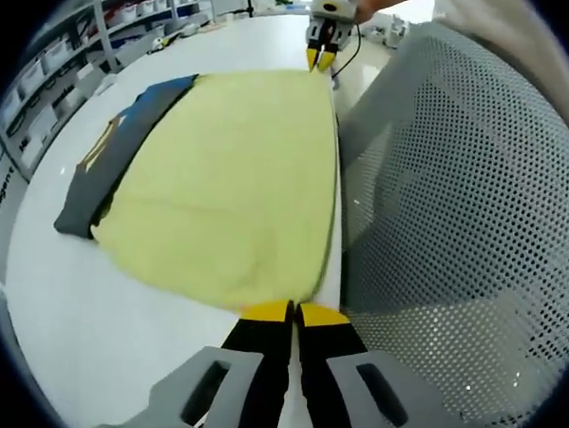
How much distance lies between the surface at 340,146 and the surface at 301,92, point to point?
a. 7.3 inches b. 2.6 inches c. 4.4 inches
c
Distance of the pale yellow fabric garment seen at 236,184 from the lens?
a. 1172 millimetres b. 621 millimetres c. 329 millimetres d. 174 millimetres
d
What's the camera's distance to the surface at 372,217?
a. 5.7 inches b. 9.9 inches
a
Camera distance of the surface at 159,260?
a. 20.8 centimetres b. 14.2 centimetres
b
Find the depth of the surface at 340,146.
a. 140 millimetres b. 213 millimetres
b
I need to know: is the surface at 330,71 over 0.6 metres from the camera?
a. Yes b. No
b
